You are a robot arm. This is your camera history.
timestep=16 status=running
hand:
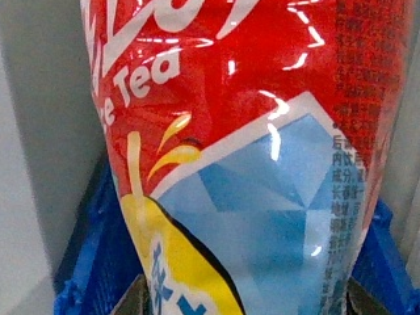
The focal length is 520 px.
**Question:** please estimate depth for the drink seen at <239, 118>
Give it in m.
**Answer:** Approximately 0.07 metres

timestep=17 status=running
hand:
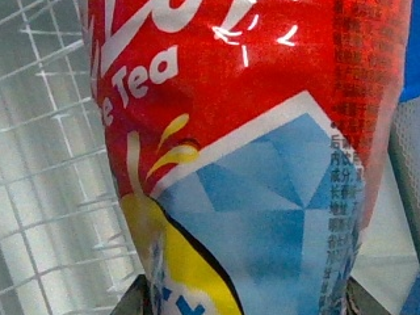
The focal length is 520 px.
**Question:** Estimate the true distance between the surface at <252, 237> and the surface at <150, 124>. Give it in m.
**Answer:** Approximately 0.02 metres

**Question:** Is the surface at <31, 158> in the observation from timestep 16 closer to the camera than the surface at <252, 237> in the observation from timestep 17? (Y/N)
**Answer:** N

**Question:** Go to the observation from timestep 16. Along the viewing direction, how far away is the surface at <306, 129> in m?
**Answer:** Approximately 0.07 metres

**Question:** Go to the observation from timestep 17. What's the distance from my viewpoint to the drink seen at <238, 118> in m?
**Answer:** Approximately 0.07 metres

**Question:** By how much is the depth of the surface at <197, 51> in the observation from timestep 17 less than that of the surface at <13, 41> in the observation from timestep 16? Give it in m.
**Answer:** 0.36 metres

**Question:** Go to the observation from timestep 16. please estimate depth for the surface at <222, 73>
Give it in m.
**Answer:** Approximately 0.07 metres

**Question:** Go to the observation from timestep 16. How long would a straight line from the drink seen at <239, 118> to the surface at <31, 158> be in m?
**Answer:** Approximately 0.46 metres

